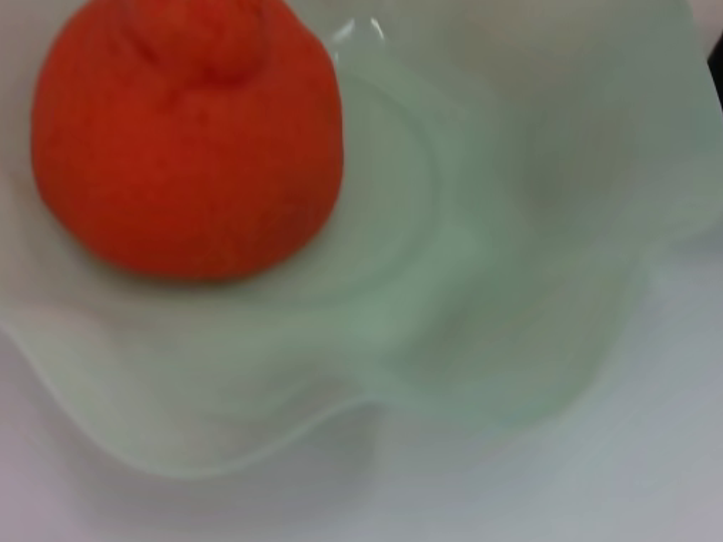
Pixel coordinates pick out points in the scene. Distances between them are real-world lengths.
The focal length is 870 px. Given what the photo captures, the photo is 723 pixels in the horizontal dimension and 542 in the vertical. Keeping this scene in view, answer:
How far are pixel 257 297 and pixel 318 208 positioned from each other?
3.0 cm

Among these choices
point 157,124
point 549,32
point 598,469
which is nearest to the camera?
point 157,124

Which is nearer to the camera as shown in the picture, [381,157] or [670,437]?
[670,437]

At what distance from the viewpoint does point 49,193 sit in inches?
8.11

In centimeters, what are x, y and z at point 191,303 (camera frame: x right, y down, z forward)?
(-4.4, 0.8, 22.7)

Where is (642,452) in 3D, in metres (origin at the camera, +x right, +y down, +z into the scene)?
(0.072, 0.047, 0.224)

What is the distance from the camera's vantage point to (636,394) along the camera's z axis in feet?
0.766

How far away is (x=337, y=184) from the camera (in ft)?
0.750

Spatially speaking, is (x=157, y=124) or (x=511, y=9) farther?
(x=511, y=9)

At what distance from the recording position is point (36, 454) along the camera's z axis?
0.677ft

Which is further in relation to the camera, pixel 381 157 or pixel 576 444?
pixel 381 157

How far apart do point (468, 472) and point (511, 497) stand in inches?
0.46

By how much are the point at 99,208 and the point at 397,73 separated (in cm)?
12.0

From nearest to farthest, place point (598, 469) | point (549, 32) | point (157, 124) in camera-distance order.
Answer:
point (157, 124), point (598, 469), point (549, 32)

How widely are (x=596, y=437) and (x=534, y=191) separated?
0.237ft

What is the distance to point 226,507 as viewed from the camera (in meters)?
0.204

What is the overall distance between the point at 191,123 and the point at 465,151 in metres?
0.103

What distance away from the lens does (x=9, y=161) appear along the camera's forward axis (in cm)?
21.5

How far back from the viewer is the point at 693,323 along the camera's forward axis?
24.8cm

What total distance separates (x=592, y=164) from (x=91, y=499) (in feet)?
0.510

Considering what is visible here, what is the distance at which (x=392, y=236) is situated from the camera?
24.7cm

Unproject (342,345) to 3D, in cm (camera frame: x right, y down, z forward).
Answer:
(-0.5, 2.0, 22.7)

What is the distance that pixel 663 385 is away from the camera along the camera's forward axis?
0.236 m
